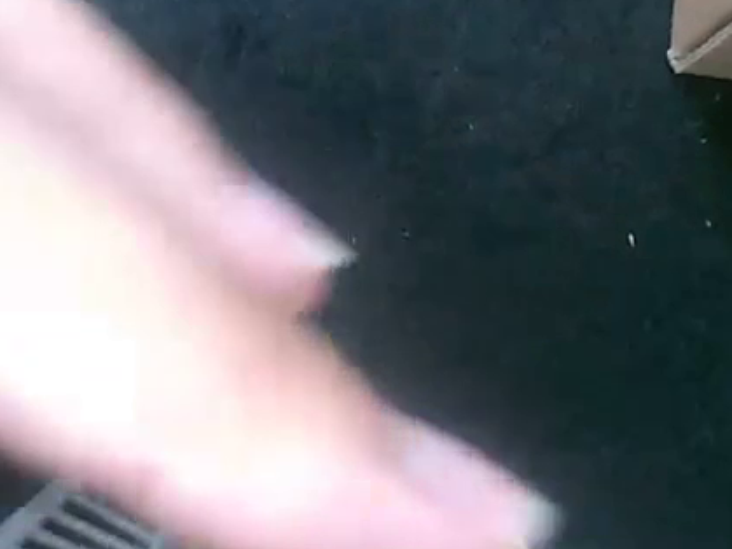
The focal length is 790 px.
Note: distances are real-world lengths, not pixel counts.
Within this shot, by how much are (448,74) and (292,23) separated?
0.031 metres

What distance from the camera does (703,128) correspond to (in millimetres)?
151

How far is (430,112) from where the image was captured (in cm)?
14.8

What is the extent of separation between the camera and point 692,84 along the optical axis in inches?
5.95

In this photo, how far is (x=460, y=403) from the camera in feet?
0.483

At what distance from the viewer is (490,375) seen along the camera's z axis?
0.485 feet

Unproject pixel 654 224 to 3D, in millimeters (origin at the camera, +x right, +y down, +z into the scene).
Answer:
(53, -9, 150)

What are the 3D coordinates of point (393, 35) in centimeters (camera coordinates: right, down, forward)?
(0.5, -4.5, 14.8)

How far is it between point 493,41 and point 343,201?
4.1 cm

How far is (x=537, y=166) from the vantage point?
149 millimetres

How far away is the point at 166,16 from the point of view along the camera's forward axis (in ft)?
0.477

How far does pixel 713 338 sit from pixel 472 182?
52 mm

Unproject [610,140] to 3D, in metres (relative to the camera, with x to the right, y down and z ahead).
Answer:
(0.045, -0.025, 0.150)

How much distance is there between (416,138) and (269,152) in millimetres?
27

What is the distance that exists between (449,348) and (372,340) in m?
0.014

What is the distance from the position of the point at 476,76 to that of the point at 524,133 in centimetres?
1.4

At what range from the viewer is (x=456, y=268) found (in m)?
0.147

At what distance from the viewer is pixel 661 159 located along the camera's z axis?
15.0cm
